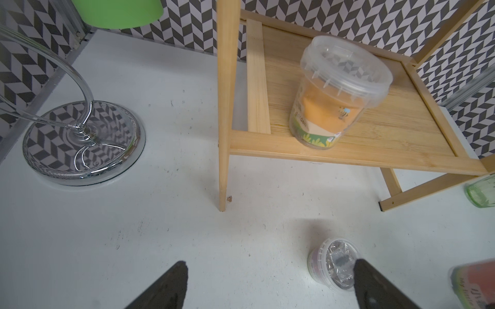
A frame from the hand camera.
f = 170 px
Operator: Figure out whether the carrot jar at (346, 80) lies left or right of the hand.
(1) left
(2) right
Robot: 2
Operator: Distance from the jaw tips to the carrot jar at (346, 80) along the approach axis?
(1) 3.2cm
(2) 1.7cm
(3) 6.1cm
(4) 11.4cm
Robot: 3
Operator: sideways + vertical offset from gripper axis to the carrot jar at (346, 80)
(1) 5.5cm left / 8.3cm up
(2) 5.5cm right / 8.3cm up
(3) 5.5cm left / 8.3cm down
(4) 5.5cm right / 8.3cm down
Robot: 2
